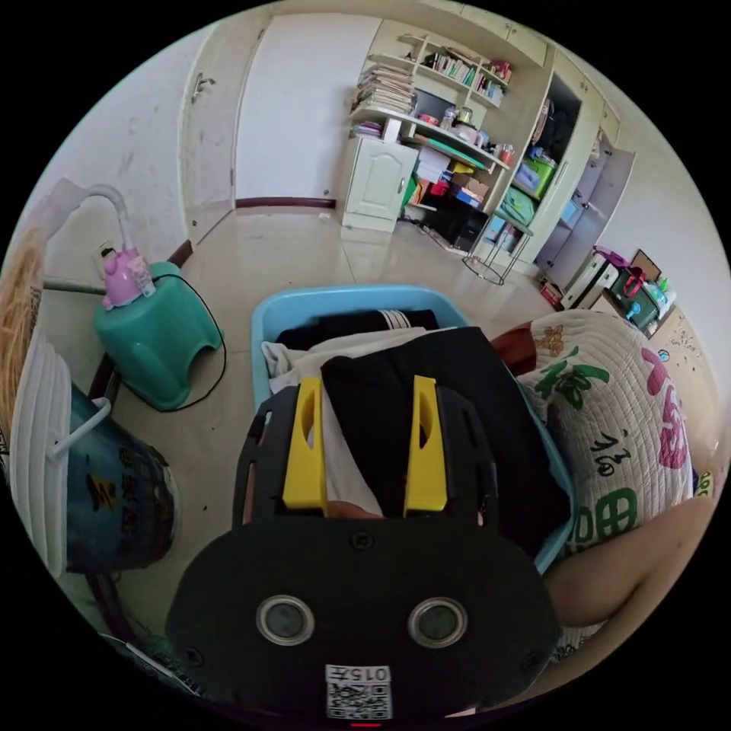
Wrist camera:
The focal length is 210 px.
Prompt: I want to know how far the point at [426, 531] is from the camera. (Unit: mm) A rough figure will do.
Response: 48 millimeters

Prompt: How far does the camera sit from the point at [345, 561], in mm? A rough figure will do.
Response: 41 millimeters

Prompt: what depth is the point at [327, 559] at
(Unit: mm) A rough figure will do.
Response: 42 millimeters

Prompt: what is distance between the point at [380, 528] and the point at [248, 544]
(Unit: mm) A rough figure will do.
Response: 37 millimeters

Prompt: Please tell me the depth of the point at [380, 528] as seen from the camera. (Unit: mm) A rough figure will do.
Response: 49 millimeters

